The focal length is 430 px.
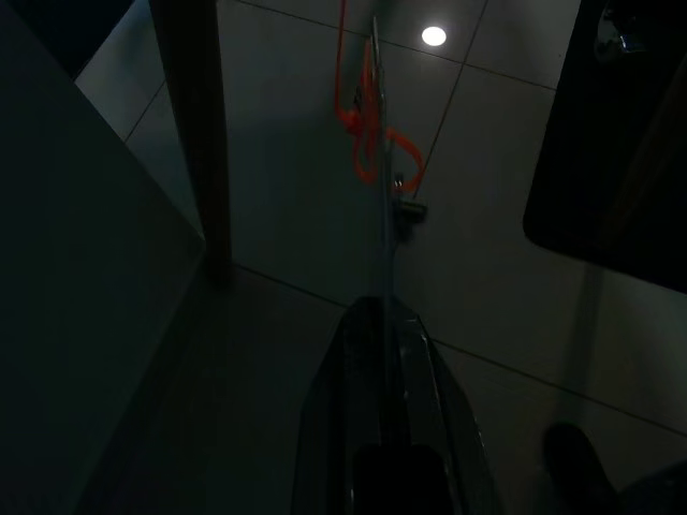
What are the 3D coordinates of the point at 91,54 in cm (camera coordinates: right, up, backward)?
(-56.0, 45.6, -95.0)

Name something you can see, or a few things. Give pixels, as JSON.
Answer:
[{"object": "keys", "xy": [369, 141]}]

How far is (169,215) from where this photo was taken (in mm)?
590

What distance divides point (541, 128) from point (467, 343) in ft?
1.50

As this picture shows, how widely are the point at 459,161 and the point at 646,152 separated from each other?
0.32 m

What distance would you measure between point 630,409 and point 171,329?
0.74 meters

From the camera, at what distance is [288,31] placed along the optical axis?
0.93 m

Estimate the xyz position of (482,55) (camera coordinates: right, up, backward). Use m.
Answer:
(0.292, 0.426, -0.895)

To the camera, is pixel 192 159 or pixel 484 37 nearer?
pixel 192 159

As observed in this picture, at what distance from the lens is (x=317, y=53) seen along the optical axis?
90.7cm

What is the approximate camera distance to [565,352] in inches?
27.78

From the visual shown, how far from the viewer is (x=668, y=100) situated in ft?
1.65

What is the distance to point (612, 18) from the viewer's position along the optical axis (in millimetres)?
902

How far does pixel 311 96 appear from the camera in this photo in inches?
34.38

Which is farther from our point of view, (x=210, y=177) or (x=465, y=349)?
(x=465, y=349)

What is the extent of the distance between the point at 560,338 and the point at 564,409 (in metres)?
0.11

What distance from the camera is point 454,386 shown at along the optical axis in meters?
0.08
